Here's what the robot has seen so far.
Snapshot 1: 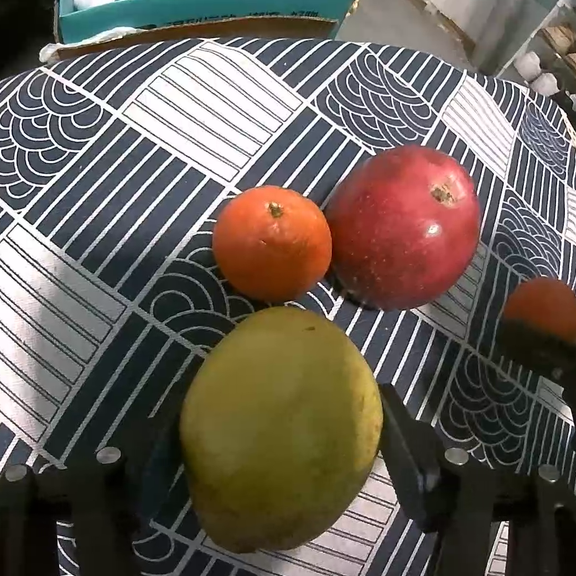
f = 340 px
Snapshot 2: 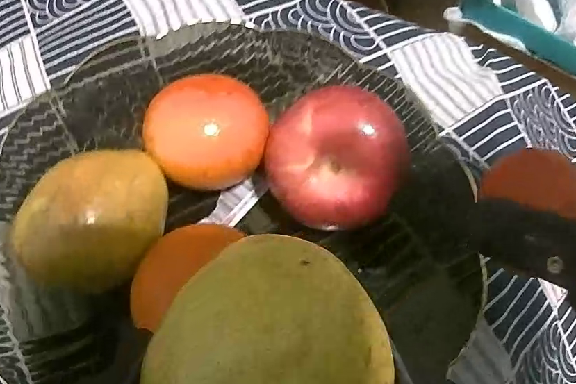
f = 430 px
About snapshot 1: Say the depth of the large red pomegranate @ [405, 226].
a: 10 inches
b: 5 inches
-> b
